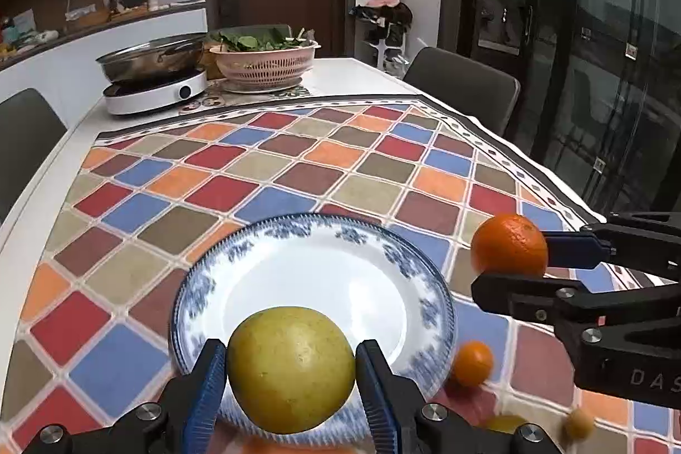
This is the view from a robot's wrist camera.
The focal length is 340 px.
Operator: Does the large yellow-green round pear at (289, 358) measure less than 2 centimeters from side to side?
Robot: nope
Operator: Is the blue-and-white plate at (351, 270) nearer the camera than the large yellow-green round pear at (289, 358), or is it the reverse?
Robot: the large yellow-green round pear
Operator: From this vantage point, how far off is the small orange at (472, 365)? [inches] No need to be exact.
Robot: ~8 inches
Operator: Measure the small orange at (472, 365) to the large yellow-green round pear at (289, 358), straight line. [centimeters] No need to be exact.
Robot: ~16 centimeters
